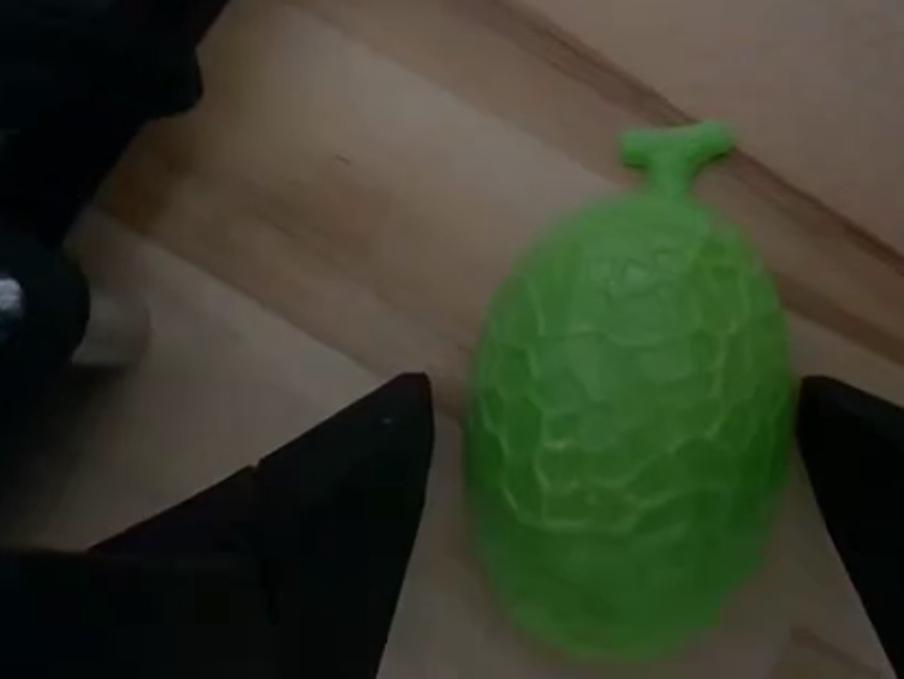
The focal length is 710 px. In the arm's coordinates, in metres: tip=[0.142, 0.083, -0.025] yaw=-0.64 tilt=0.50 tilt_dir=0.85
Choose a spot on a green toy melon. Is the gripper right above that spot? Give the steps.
Green toy melon: at (629, 419)
Spot straight below the gripper: (614, 415)
Gap right in the picture: about -0.001 m
Gap up in the picture: about -0.001 m
Picture right, in the arm's axes = (cos(yaw), sin(yaw)) = (cos(-0.64), sin(-0.64)) = (0.802, -0.597)
Picture up, in the arm's axes = (-sin(yaw), cos(yaw)) = (0.597, 0.802)
Move = gap right * picture right + gap up * picture up = -0.001 * (0.802, -0.597) + (-0.001) * (0.597, 0.802) = (-0.001, 0.000) m
Goal = tip + move = (0.142, 0.083) + (-0.001, 0.000) = (0.141, 0.083) m
Distance to move = sqrt((-0.001)^2 + 0.000^2) = 0.001 m
Lined up (within 0.02 m)? 0.001 < 0.02, so yes
